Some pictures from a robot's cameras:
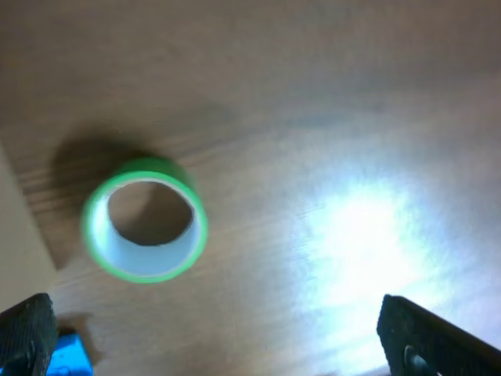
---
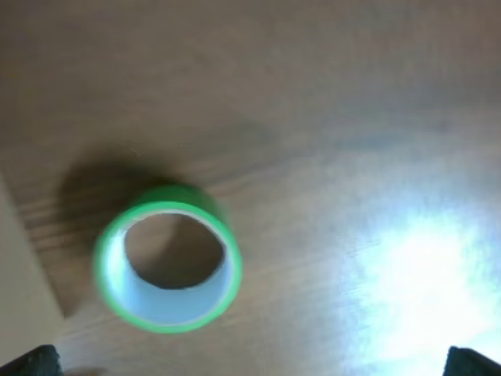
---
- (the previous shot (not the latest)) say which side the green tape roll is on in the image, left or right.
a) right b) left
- b
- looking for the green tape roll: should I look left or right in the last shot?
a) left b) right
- a
